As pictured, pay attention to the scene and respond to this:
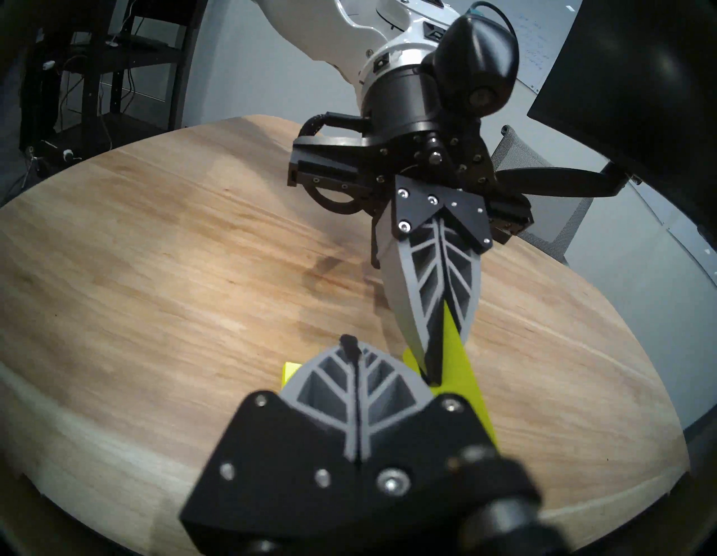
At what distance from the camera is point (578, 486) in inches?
6.04

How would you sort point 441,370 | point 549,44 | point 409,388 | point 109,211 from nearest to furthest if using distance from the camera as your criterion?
1. point 409,388
2. point 441,370
3. point 109,211
4. point 549,44

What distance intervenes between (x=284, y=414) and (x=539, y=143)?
2024 millimetres

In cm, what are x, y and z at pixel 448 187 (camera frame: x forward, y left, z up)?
(13.7, -4.8, 4.4)

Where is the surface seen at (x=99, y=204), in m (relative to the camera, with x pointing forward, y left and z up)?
(0.155, 0.172, 0.045)

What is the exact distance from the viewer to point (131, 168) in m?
0.19

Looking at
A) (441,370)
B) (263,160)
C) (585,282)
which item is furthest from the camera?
(585,282)

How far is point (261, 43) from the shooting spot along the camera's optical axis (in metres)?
1.32

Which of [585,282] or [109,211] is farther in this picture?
[585,282]

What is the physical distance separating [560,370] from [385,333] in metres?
0.21

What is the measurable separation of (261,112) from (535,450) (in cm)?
189.9

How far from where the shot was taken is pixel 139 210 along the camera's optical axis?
0.555 feet

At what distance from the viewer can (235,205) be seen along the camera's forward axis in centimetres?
22.1

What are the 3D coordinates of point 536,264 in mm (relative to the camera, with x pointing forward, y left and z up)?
(495, -351, 15)

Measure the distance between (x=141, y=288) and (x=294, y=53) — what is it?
1735 mm

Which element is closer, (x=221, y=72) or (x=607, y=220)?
(x=221, y=72)

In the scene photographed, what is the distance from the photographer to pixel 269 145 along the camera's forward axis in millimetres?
342

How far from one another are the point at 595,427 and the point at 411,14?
1.282ft

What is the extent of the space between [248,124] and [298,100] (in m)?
1.40

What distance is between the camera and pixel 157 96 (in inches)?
56.67

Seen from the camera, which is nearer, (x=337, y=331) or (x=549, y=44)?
(x=337, y=331)

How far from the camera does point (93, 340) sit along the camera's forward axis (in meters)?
0.10

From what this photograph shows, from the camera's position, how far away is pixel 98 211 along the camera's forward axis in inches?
5.96
